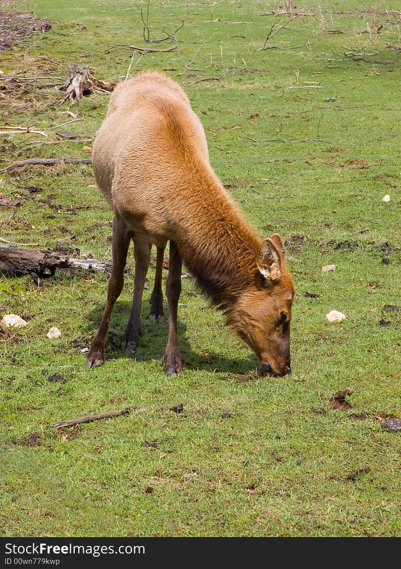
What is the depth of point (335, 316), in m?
13.22
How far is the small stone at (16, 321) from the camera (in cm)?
1295.3
